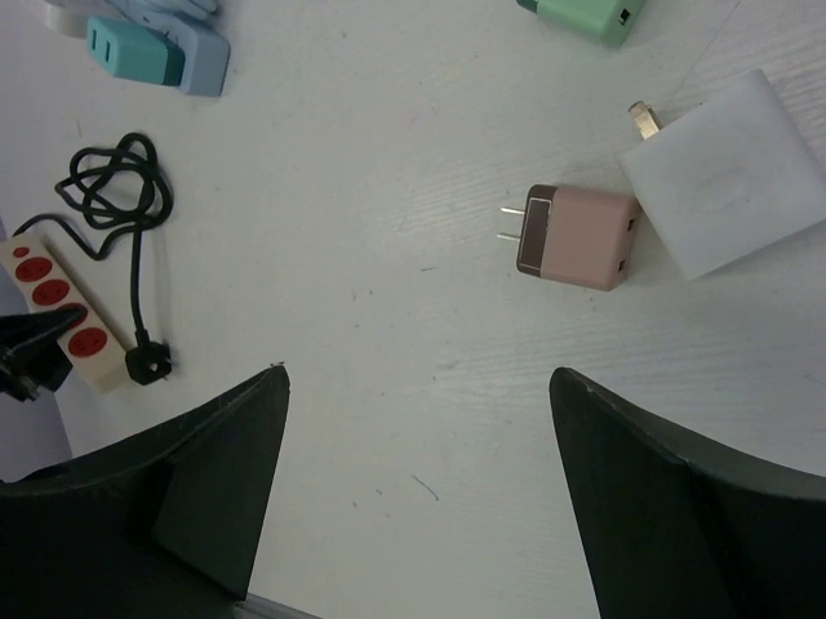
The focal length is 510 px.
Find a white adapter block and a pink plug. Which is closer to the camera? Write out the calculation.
White adapter block: at (723, 174), depth ≈ 18.2 cm
Pink plug: at (581, 237), depth ≈ 21.8 cm
Compare the depths: 18.2 < 21.8
Answer: white adapter block
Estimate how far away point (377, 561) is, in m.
0.381
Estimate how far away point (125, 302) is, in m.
0.534
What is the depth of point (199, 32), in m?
0.336
